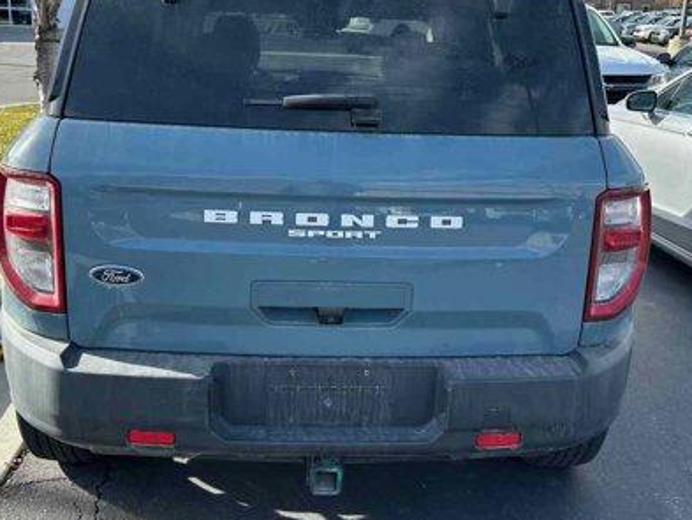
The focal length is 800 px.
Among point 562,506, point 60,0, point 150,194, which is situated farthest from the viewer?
point 60,0

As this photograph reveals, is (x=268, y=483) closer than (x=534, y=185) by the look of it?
No

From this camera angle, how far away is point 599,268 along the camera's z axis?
8.07 feet

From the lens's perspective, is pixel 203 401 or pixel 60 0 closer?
pixel 203 401

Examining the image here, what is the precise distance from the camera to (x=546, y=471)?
334cm

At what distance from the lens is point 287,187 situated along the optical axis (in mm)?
2231

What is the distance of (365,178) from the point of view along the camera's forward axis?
7.38 feet

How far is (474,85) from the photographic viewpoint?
2.41 metres

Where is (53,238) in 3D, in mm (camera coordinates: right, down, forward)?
(-834, -61, 2287)

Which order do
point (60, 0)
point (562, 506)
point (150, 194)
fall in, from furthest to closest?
point (60, 0) → point (562, 506) → point (150, 194)

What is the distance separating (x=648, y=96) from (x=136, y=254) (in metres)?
4.02

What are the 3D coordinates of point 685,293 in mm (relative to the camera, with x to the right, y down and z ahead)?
(2319, 224, 5506)

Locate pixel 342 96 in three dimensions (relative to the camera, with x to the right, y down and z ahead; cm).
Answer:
(-1, -48, 233)

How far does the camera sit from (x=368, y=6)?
2414 millimetres

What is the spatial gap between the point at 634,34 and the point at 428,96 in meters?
42.3

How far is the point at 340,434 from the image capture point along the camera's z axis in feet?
7.85

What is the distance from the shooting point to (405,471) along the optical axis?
3.28m

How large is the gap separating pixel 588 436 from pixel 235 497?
52.7 inches

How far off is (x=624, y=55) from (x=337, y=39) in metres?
10.00

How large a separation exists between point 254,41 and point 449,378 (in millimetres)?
1151

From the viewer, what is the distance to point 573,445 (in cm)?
255

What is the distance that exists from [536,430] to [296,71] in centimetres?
129

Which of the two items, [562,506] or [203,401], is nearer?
[203,401]
